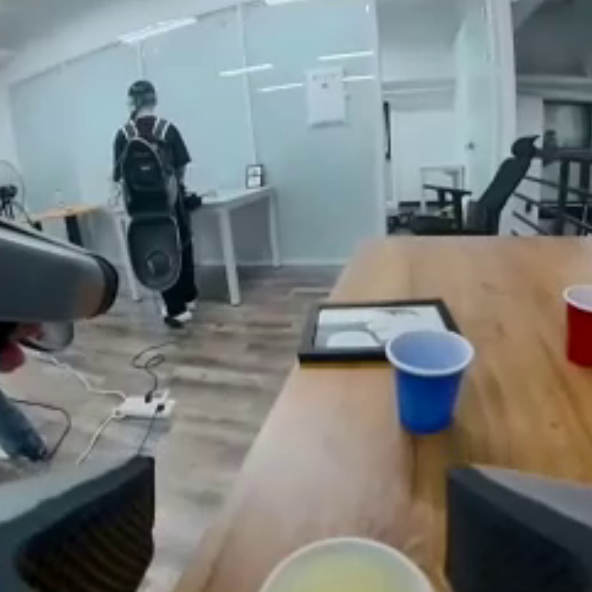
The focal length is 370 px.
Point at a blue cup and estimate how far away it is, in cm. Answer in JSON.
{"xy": [426, 359], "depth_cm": 33.7}
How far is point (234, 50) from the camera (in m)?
2.978
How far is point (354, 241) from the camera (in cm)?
329.7
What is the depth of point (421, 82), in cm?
417.0
